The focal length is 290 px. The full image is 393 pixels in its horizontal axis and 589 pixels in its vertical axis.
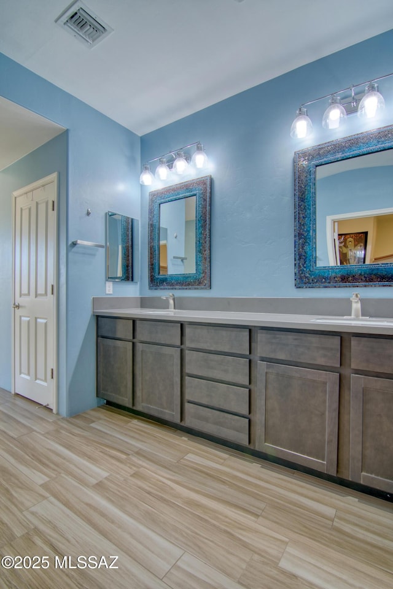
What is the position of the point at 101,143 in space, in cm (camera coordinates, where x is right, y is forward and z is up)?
(-86, 265, 137)

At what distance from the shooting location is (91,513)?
1328 mm

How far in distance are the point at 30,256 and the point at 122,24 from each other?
1963 millimetres

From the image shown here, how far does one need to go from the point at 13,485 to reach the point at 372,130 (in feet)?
9.50

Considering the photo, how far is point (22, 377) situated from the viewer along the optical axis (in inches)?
112

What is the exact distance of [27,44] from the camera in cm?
190

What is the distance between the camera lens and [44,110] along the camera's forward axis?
2.22 metres

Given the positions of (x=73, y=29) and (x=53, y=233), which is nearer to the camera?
(x=73, y=29)

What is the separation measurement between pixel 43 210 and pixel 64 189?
1.19ft

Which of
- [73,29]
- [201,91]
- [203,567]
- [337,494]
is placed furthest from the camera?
[201,91]

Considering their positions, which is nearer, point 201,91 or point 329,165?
point 329,165

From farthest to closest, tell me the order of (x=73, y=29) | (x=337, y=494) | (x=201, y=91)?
(x=201, y=91), (x=73, y=29), (x=337, y=494)

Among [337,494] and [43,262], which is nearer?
[337,494]

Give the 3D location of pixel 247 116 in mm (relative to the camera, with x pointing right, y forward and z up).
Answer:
(404, 2307, 1400)

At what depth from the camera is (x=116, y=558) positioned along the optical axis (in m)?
1.10

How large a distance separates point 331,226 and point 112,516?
80.1 inches

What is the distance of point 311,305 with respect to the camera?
2.00 meters

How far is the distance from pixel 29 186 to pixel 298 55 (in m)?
2.46

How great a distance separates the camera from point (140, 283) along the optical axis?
3.01m

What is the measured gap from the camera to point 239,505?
1.39m

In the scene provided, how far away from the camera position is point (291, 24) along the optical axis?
1.78 m

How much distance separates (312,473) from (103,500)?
110 cm

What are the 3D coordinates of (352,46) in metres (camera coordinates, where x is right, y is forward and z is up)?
(1.00, 1.88, 1.60)
